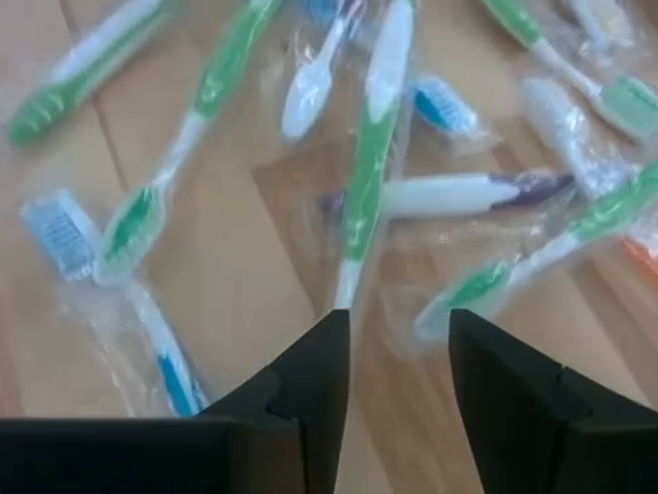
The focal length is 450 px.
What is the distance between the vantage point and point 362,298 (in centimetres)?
14.9

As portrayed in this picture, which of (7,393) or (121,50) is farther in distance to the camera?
(121,50)

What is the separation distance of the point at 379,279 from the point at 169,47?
12.6 cm

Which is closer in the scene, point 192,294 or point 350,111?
point 192,294

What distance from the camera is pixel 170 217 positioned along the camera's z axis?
0.16 meters

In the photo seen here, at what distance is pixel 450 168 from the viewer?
0.17 meters

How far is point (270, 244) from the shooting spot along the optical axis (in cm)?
15.4

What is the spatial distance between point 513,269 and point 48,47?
19.2 cm

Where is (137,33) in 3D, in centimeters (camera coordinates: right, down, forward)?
(-7.3, -8.2, 17.7)

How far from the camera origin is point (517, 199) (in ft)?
0.52

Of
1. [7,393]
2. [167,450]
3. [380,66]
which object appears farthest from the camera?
[380,66]

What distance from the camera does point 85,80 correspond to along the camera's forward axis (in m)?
0.17

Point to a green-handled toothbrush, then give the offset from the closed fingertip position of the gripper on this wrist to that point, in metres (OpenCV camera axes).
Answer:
(370, 163), offset (-0.004, -0.049, 0.048)

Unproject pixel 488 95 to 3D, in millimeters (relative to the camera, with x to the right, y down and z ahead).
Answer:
(67, -64, 182)

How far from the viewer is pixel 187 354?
0.461 ft

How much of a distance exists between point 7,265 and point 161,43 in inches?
3.97

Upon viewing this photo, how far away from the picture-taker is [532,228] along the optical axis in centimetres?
15.9
